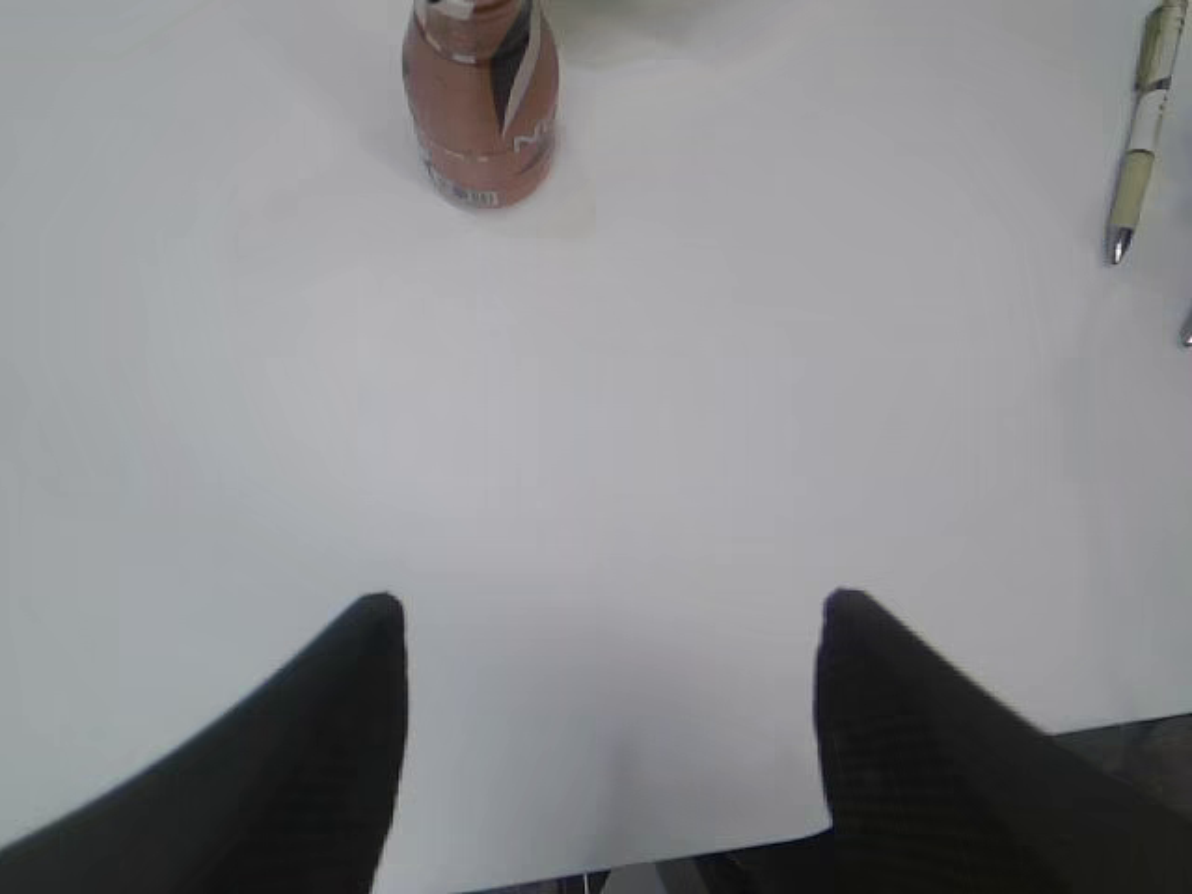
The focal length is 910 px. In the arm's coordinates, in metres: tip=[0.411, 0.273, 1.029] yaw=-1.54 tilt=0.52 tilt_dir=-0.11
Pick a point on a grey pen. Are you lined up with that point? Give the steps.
Grey pen: at (1144, 131)
Where the gripper would land: (554, 587)
Offset right in the image: about 0.272 m
Offset up in the image: about 0.210 m
Image right, in the arm's axes = (cos(yaw), sin(yaw)) = (cos(-1.54), sin(-1.54)) = (0.031, -1.000)
Image up, in the arm's axes = (-sin(yaw), cos(yaw)) = (1.000, 0.031)
Move = offset right * image right + offset up * image up = 0.272 * (0.031, -1.000) + 0.210 * (1.000, 0.031) = (0.218, -0.265) m
Goal = tip + move = (0.411, 0.273) + (0.218, -0.265) = (0.629, 0.008) m
Length of the move = sqrt(0.218^2 + (-0.265)^2) = 0.343 m
Lined up (within 0.02 m)? 0.343 >= 0.02, so no
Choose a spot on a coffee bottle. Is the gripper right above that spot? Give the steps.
Coffee bottle: at (477, 56)
Where the gripper would land: (554, 587)
Offset right in the image: about -0.030 m
Offset up in the image: about 0.173 m
Image right, in the arm's axes = (cos(yaw), sin(yaw)) = (cos(-1.54), sin(-1.54)) = (0.031, -1.000)
Image up, in the arm's axes = (-sin(yaw), cos(yaw)) = (1.000, 0.031)
Move = offset right * image right + offset up * image up = -0.030 * (0.031, -1.000) + 0.173 * (1.000, 0.031) = (0.172, 0.035) m
Goal = tip + move = (0.411, 0.273) + (0.172, 0.035) = (0.583, 0.308) m
Length of the move = sqrt(0.172^2 + 0.035^2) = 0.176 m
Lined up (within 0.02 m)? 0.176 >= 0.02, so no
